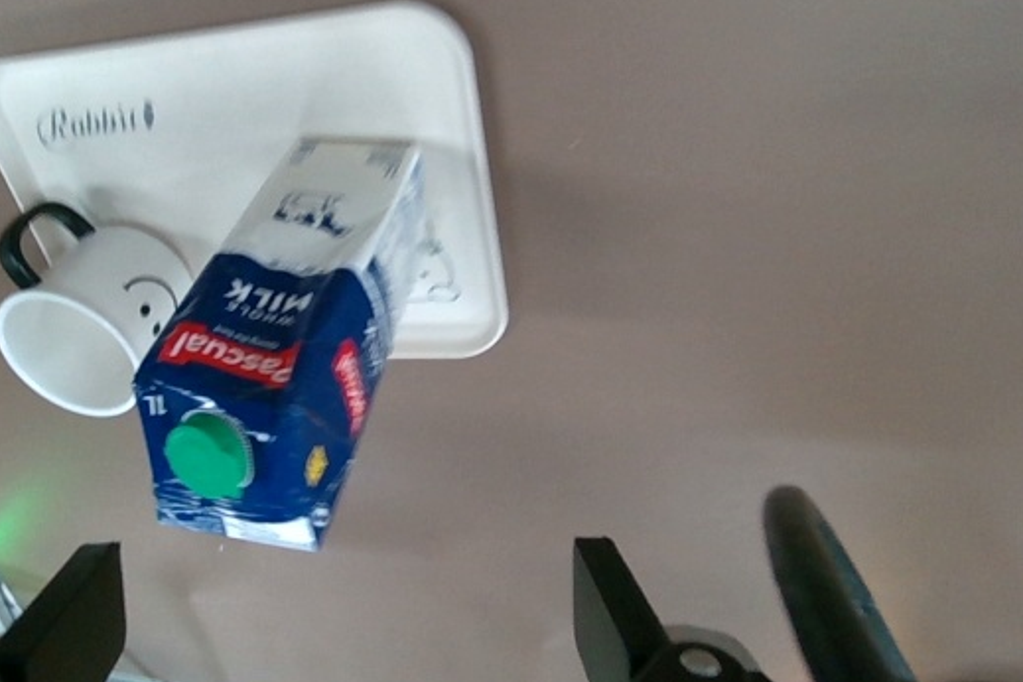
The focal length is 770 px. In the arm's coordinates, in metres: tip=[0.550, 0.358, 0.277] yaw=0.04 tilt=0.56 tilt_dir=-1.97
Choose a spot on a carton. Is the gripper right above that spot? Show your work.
Carton: at (257, 383)
Going straight down, the gripper lands at: (512, 79)
Offset right in the picture ≈ -0.065 m
Offset up in the picture ≈ -0.050 m
Picture right, in the arm's axes = (cos(yaw), sin(yaw)) = (cos(0.04), sin(0.04)) = (0.999, 0.040)
Picture up, in the arm's axes = (-sin(yaw), cos(yaw)) = (-0.040, 0.999)
Move = offset right * picture right + offset up * picture up = -0.065 * (0.999, 0.040) + (-0.050) * (-0.040, 0.999) = (-0.063, -0.053) m
New position = tip + move = (0.550, 0.358) + (-0.063, -0.053) = (0.487, 0.305) m
Distance to move = sqrt((-0.063)^2 + (-0.053)^2) = 0.082 m
Lined up (within 0.02 m)? 0.082 >= 0.02, so no
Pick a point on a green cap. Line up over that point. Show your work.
Green cap: at (207, 452)
Going straight down, the gripper lands at: (512, 79)
Offset right in the picture ≈ -0.080 m
Offset up in the picture ≈ -0.071 m
Picture right, in the arm's axes = (cos(yaw), sin(yaw)) = (cos(0.04), sin(0.04)) = (0.999, 0.040)
Picture up, in the arm's axes = (-sin(yaw), cos(yaw)) = (-0.040, 0.999)
Move = offset right * picture right + offset up * picture up = -0.080 * (0.999, 0.040) + (-0.071) * (-0.040, 0.999) = (-0.077, -0.074) m
New position = tip + move = (0.550, 0.358) + (-0.077, -0.074) = (0.473, 0.284) m
Distance to move = sqrt((-0.077)^2 + (-0.074)^2) = 0.107 m
Lined up before the move (within 0.02 m)? 0.107 >= 0.02, so no
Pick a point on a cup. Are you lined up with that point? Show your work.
Cup: at (54, 320)
Going straight down, the gripper lands at: (512, 79)
Offset right in the picture ≈ -0.266 m
Offset up in the picture ≈ -0.154 m
Picture right, in the arm's axes = (cos(yaw), sin(yaw)) = (cos(0.04), sin(0.04)) = (0.999, 0.040)
Picture up, in the arm's axes = (-sin(yaw), cos(yaw)) = (-0.040, 0.999)
Move = offset right * picture right + offset up * picture up = -0.266 * (0.999, 0.040) + (-0.154) * (-0.040, 0.999) = (-0.260, -0.164) m
New position = tip + move = (0.550, 0.358) + (-0.260, -0.164) = (0.290, 0.194) m
Distance to move = sqrt((-0.260)^2 + (-0.164)^2) = 0.307 m
Lined up (within 0.02 m)? 0.307 >= 0.02, so no
